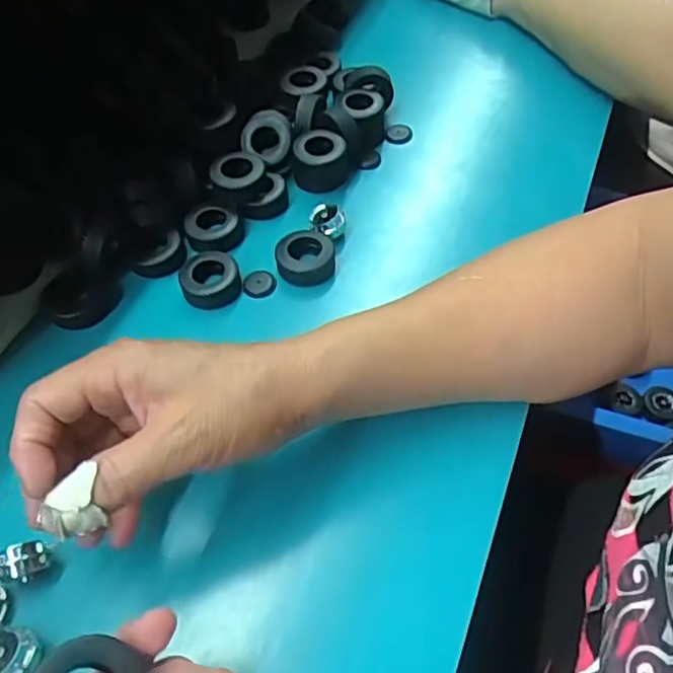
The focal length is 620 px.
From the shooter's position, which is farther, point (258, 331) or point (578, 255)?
point (258, 331)

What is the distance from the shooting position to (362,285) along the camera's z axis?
40.5 cm

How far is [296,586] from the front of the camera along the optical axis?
0.305m

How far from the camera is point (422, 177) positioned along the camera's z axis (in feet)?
1.541

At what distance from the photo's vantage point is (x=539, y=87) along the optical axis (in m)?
0.552

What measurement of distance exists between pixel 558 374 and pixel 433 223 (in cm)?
16.8

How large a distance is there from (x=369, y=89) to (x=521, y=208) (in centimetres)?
15.3

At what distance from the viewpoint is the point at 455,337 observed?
29.3 cm

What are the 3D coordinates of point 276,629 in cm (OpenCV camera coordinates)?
(-2.9, 13.9, 29.5)

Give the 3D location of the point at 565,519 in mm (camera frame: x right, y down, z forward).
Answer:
(174, 139, 473)

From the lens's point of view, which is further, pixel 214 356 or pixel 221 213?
pixel 221 213

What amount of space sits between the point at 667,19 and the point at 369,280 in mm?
273

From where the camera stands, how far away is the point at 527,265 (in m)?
0.311

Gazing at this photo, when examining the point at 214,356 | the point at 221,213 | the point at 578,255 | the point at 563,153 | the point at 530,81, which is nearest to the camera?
the point at 214,356

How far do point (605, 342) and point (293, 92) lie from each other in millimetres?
337

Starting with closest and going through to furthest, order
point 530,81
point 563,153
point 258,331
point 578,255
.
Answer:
point 578,255, point 258,331, point 563,153, point 530,81

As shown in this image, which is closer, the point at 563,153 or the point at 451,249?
the point at 451,249

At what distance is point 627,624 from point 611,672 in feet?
0.067

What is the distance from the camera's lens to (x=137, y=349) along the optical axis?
0.268 m

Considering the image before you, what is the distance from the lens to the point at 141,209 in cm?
42.7

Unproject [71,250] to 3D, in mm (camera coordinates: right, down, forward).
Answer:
(-181, -58, 423)

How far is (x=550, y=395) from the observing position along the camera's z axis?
32.3 cm

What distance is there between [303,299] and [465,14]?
1.344 ft
